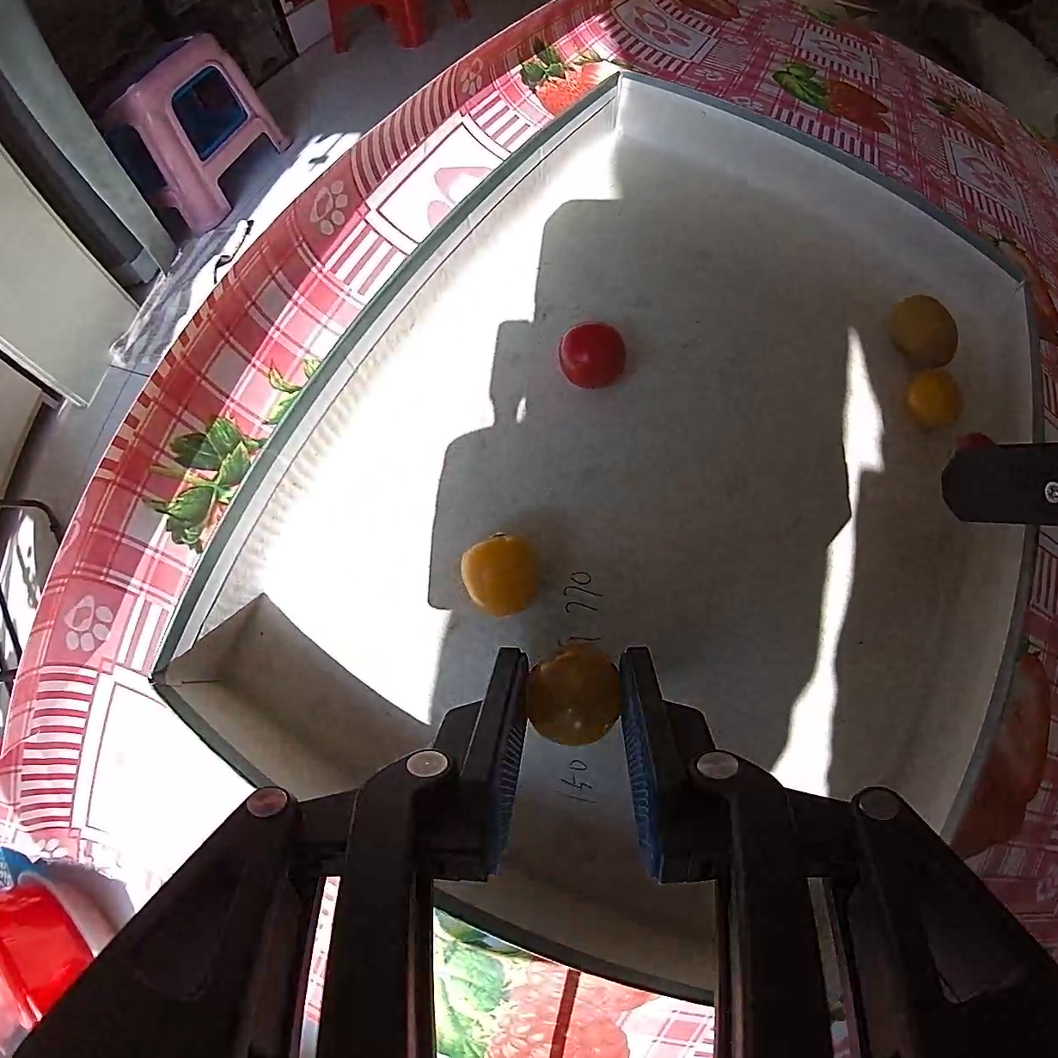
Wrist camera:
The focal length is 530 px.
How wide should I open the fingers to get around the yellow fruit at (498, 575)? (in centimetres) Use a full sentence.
A gripper closing on the yellow fruit at (498, 575) needs an opening of about 2.0 centimetres.
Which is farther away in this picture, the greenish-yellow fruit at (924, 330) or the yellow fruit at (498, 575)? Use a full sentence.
As for the greenish-yellow fruit at (924, 330) and the yellow fruit at (498, 575), the farther away is the greenish-yellow fruit.
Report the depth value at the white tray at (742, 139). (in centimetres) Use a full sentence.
Looking through the camera, the white tray at (742, 139) is about 18.1 centimetres away.
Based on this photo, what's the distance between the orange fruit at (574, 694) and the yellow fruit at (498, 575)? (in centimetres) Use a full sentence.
The real-world distance between the orange fruit at (574, 694) and the yellow fruit at (498, 575) is approximately 3.6 centimetres.
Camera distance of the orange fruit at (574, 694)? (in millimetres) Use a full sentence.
Along the camera's viewing axis, the orange fruit at (574, 694) is 111 millimetres out.
